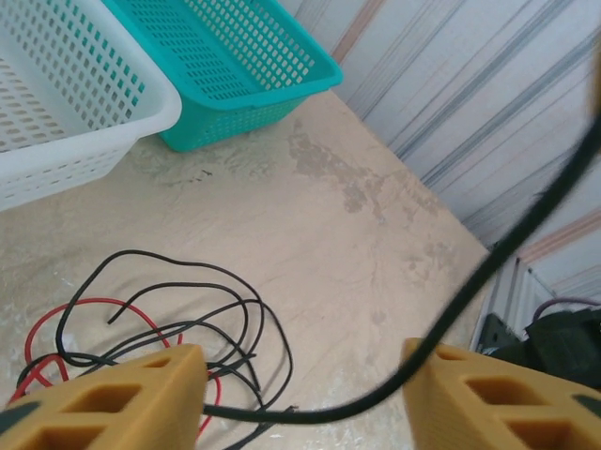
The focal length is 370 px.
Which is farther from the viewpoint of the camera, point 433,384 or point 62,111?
point 62,111

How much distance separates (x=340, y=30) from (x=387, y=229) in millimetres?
414

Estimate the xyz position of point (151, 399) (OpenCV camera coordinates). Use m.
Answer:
(-0.027, 0.033, 0.068)

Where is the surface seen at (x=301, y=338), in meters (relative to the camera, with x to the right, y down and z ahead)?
(0.005, 0.113, 0.354)

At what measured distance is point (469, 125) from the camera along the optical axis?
25.26 inches

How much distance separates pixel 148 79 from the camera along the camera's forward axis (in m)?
0.295

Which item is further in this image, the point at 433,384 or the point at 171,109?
the point at 171,109

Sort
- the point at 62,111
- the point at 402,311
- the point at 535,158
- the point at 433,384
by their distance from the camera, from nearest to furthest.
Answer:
the point at 433,384 < the point at 62,111 < the point at 402,311 < the point at 535,158

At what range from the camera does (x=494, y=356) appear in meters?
0.438

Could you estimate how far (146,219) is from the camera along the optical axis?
0.339m

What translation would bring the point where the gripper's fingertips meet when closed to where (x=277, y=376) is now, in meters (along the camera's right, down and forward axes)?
(-0.018, 0.101, 0.227)

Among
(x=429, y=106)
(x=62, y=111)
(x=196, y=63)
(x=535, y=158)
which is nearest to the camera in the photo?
(x=62, y=111)

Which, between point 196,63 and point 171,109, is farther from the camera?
point 196,63

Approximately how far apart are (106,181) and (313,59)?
310 mm

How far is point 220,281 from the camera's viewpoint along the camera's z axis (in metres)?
0.344

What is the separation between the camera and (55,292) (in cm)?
26.8

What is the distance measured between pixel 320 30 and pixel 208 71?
0.313 metres

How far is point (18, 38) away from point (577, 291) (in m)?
0.889

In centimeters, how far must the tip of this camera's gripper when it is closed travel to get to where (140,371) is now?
3.8

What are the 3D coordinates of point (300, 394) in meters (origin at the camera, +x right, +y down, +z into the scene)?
(0.004, 0.152, 0.322)

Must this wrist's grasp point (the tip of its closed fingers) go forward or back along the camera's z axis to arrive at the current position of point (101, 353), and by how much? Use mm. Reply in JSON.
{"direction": "forward", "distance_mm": 168}

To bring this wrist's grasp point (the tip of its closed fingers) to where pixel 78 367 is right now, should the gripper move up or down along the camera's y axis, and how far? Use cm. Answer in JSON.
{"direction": "down", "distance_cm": 6.6}

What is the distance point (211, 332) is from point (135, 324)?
0.062m

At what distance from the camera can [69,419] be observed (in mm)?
60

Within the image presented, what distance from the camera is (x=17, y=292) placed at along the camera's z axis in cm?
25.6

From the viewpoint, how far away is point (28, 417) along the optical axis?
0.061 metres

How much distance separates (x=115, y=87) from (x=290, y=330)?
0.270 meters
